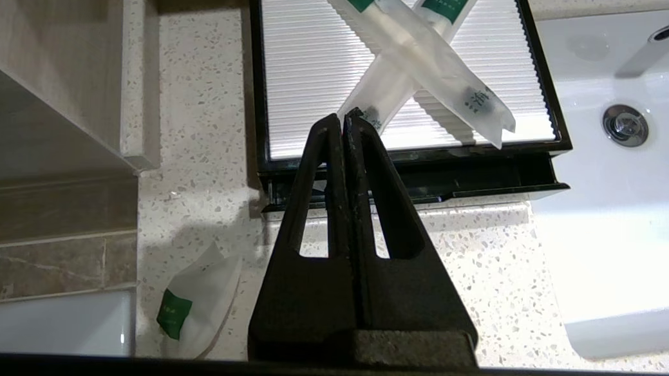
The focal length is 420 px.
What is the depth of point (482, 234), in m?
0.33
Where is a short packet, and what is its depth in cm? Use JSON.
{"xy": [197, 299], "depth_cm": 28.1}
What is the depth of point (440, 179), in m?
0.29
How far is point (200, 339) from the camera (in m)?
0.28
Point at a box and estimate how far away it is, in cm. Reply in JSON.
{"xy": [281, 74], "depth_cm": 30.1}
